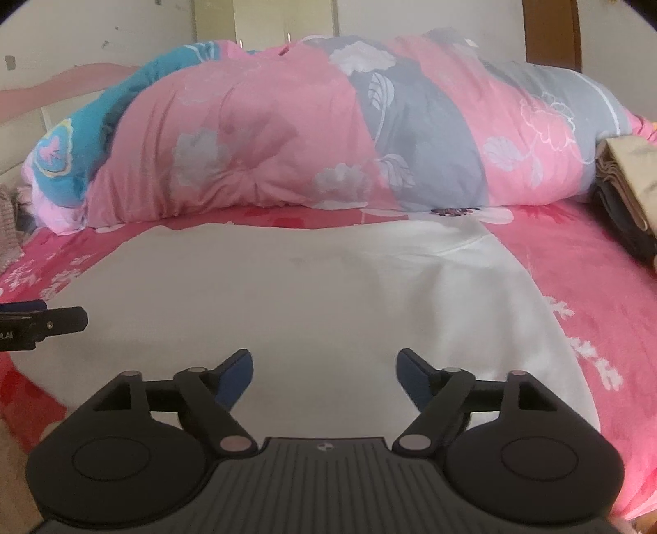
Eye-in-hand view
Give me the range from the camera to the spot at column 363, row 428. In cm, please. Just the number.
15.5
ok so the spot at column 511, row 242 and the spot at column 317, row 163, which one is further away from the camera in this shot
spot at column 317, row 163
Order the spot at column 384, row 293 and the spot at column 321, row 47 by distance to the camera: which is closest?
spot at column 384, row 293
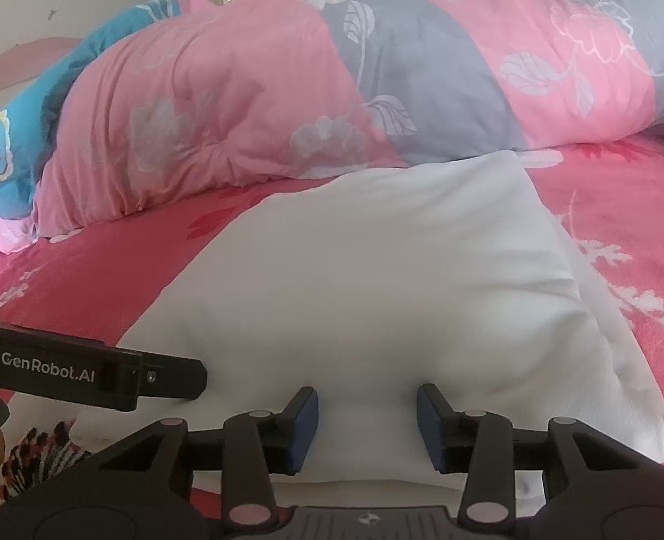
Give me the range from the camera to the spot at column 59, row 116. In cm, please. Just the number.
43.7
ok so the spot at column 604, row 105 and the spot at column 176, row 404, which one is further away from the camera in this shot
spot at column 604, row 105
Order the spot at column 276, row 127 and the spot at column 219, row 437 by distance to the camera: which is closest?
spot at column 219, row 437
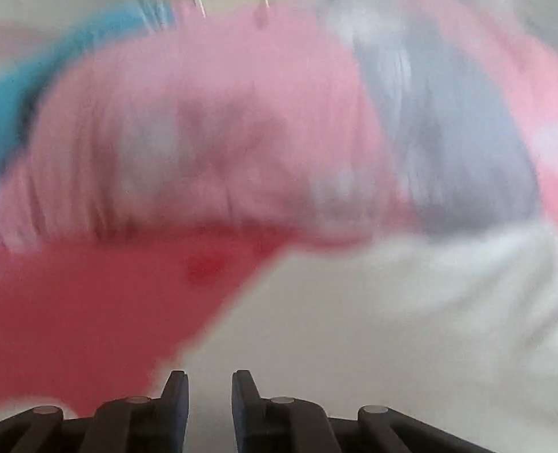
Give me the range from the camera to the spot at column 236, row 41. In cm, please. Just the number.
40.8
ok so the spot at column 88, row 360 and the spot at column 5, row 278, which one is further away from the camera in this shot
spot at column 5, row 278
Order the spot at column 368, row 234 and the spot at column 24, row 356 by distance to the camera: which is closest?
spot at column 24, row 356
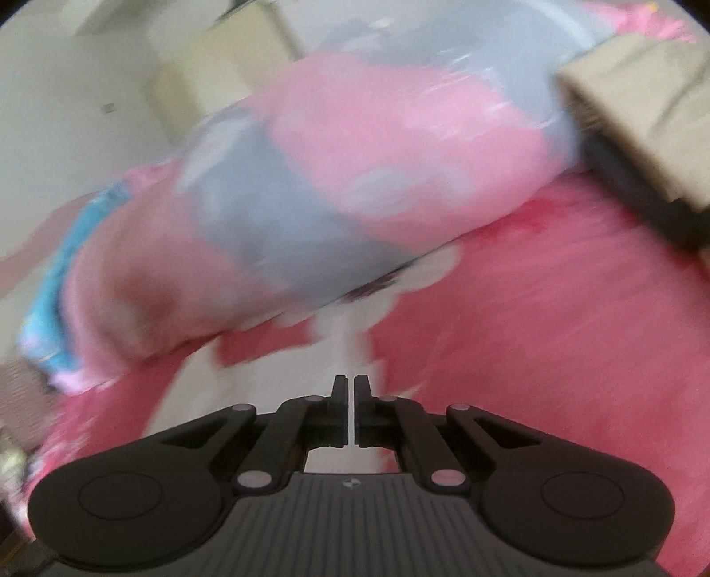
Give me the range from the camera to the spot at column 136, row 65. In cm, please. Just the number.
159.0
ok so the spot at column 137, row 73 and the spot at column 567, row 178, which one is further away from the camera in this shot
spot at column 137, row 73
Order the spot at column 274, row 53 and the spot at column 436, row 256 by distance to the camera: which is closest?
spot at column 436, row 256
